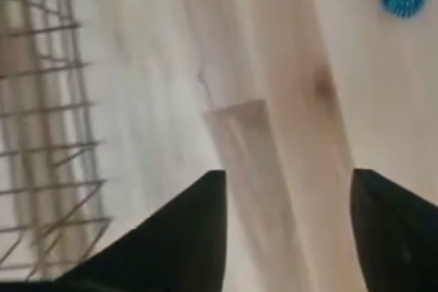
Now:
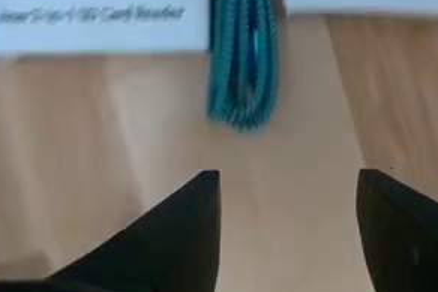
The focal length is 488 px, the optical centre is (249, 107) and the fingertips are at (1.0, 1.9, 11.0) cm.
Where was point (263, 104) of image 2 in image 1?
[417, 2]
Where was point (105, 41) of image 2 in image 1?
out of view
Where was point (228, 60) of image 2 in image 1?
out of view
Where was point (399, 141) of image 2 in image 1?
out of view
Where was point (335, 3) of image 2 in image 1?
out of view
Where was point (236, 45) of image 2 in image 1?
out of view
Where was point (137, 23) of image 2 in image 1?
out of view
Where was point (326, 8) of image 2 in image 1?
out of view
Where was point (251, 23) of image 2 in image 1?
out of view
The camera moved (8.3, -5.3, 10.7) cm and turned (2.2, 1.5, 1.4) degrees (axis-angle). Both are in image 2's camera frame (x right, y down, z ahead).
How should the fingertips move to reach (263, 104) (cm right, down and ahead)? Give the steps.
Match in image 1: (417, 2)
Lens distortion: small
Without the rotation = (417, 2) rotated by (-2.2, -1.5, -1.4) degrees = (399, 18)
Parallax in x = 399 - 263 = 136 px
Pixels from centre = 399 - 249 = 150 px
Depth = (focal length · move right - pixels from centre · move ahead) / parallax = (488 · 8.3 - 150 · 10.7) / 136 = (4050.4 - 1605) / 136 = 2445.4 / 136 = 18.0 cm
Right of the camera = (x - centre x) · depth / focal length = (263 - 249) · 18.0 / 488 = 0.5 cm
Down from the camera = (y - centre y) · depth / focal length = (104 - 107) · 18.0 / 488 = -0.1 cm
From the fingertips = (right, down, depth) - fingertips = (0.5, -0.1, 18.0) - (1.0, 1.9, 11.0) = (-0.5, -2.0, 7.0) cm
Between the fingers? no
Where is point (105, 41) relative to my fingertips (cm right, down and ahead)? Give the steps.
Match in image 1: out of view, so can't triangulate
Estimated depth ≈ 17.4 cm
Right of the camera = (x - centre x) · depth / focal length = (105 - 249) · 17.4 / 488 = -5.1 cm
Down from the camera = (y - centre y) · depth / focal length = (41 - 107) · 17.4 / 488 = -2.4 cm
From the fingertips = (right, down, depth) - fingertips = (-5.1, -2.4, 17.4) - (1.0, 1.9, 11.0) = (-6.1, -4.3, 6.4) cm
Between the fingers? no
